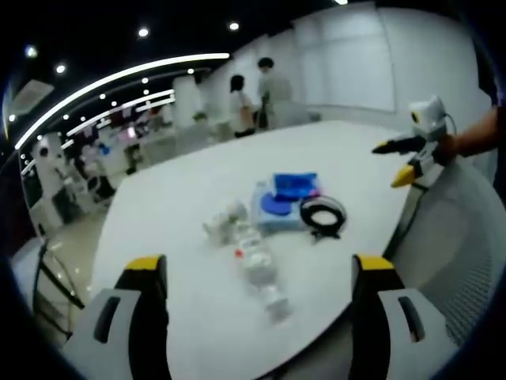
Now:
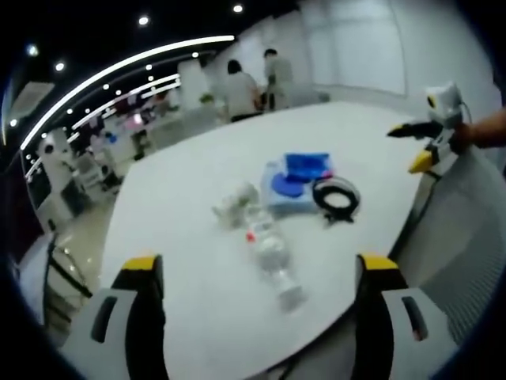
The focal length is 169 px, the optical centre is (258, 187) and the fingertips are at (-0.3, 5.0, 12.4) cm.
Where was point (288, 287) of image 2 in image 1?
[275, 299]
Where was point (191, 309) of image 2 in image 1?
[184, 320]
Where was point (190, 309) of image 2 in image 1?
[183, 320]
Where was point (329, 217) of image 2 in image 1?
[316, 234]
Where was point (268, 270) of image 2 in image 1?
[256, 284]
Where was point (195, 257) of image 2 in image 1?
[186, 271]
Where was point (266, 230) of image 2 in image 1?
[255, 246]
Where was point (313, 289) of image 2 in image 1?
[300, 301]
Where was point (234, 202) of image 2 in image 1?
[224, 219]
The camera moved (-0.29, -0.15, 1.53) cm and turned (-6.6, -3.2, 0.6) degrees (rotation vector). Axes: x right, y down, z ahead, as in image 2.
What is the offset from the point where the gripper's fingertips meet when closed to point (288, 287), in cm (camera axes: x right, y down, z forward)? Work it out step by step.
In image 1: (275, 299)
Lens distortion: too large to triangulate
Depth ≈ 18.6 cm
Right of the camera ≈ 3.8 cm
Down from the camera ≈ 12.8 cm
From the fingertips = (right, down, depth) - fingertips = (3.8, 12.8, 18.6) - (-0.3, 5.0, 12.4) = (4.1, 7.8, 6.2) cm
Between the fingers? no
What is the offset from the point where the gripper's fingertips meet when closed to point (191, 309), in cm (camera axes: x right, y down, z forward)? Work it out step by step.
In image 1: (184, 320)
Lens distortion: too large to triangulate
Depth ≈ 19.3 cm
Right of the camera ≈ -10.3 cm
Down from the camera ≈ 18.6 cm
From the fingertips = (right, down, depth) - fingertips = (-10.3, 18.6, 19.3) - (-0.3, 5.0, 12.4) = (-10.0, 13.6, 6.9) cm
Between the fingers? no
